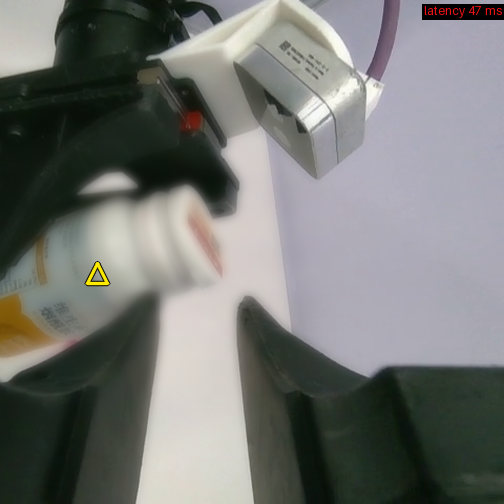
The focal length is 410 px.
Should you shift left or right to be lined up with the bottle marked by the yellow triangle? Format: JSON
{"answer": "left"}
